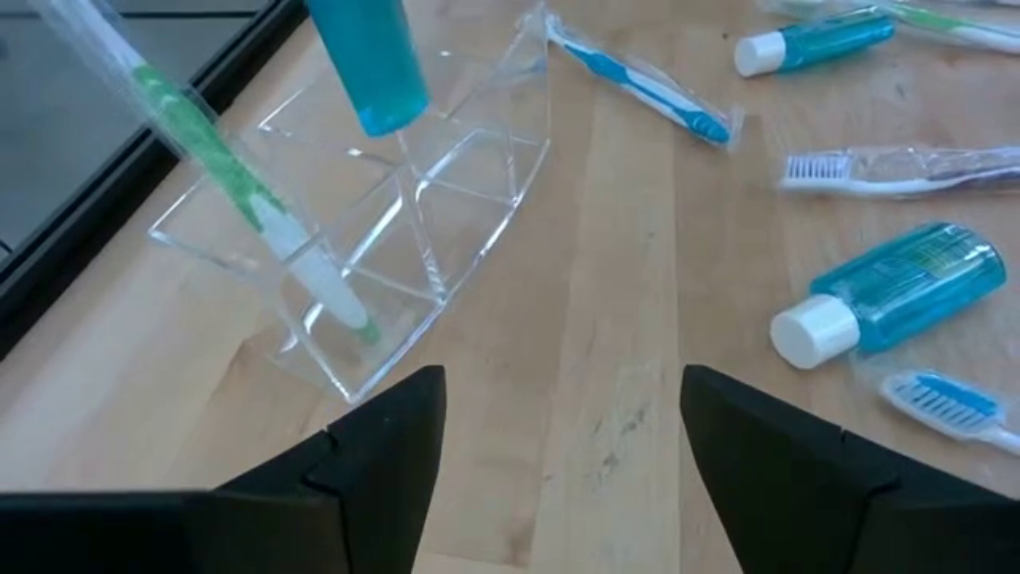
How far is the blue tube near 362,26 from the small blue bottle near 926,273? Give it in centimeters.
23.3
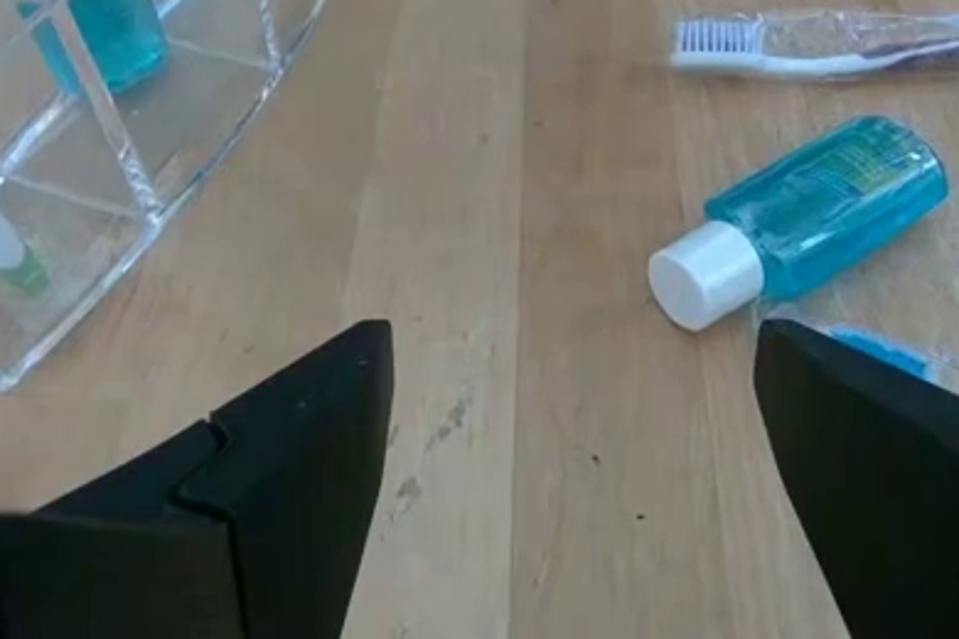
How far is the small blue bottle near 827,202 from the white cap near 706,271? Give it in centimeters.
4.3
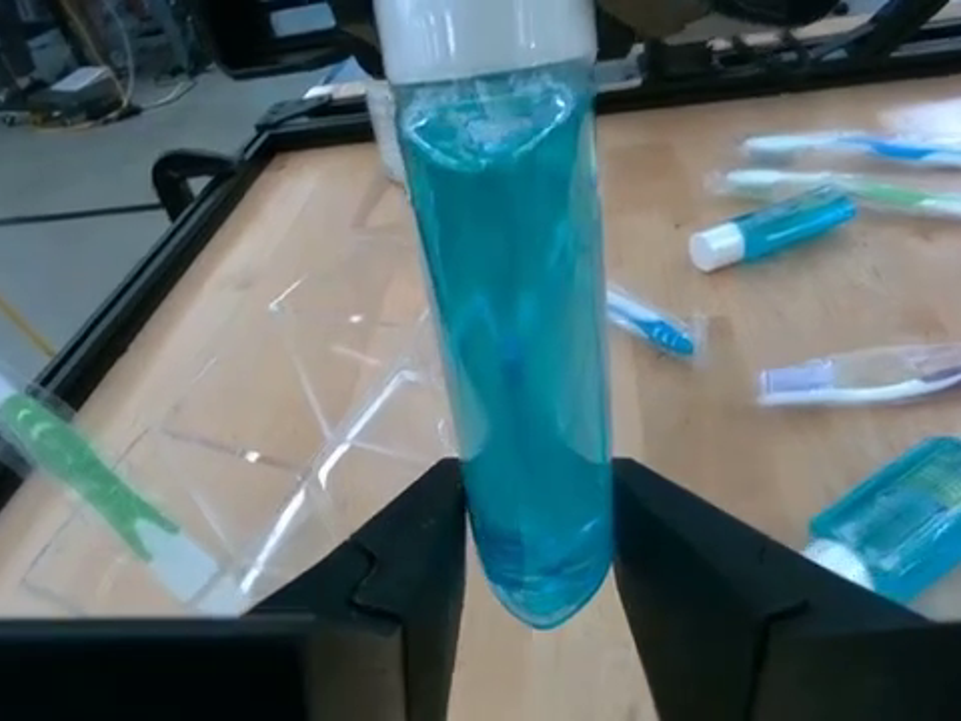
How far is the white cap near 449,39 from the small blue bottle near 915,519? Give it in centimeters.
21.7
